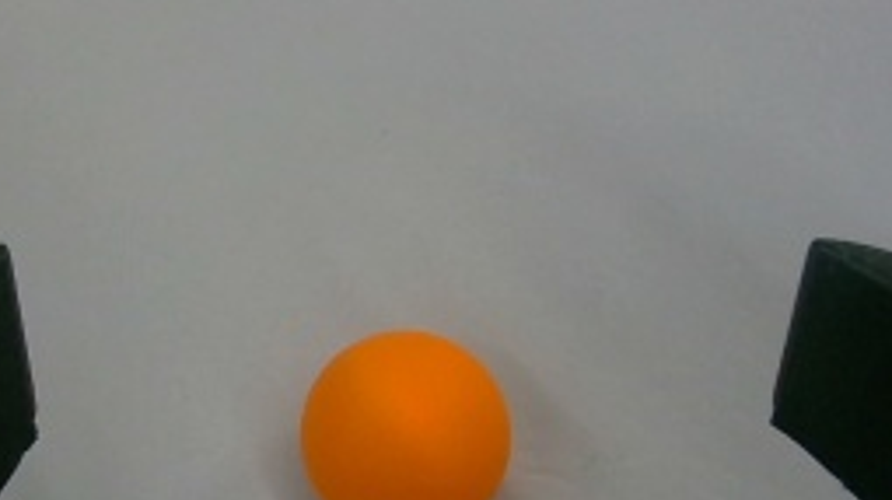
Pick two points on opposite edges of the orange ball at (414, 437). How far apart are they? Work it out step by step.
Physical span ≈ 3.8 cm
Opposite edges: (302, 437), (512, 437)
Span in pixels = 512 − 302 = 210 px
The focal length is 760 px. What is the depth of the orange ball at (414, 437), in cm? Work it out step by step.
Distance from the camera = focal length × physical span / span in pixels = 760 × 3.8 / 210 = 13.8 cm
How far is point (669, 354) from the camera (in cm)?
17.2
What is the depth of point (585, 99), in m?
0.211
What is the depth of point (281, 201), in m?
0.202
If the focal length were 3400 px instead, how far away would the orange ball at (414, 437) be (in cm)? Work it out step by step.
Distance from the camera = focal length × physical span / span in pixels = 3400 × 3.8 / 210 = 61.5 cm
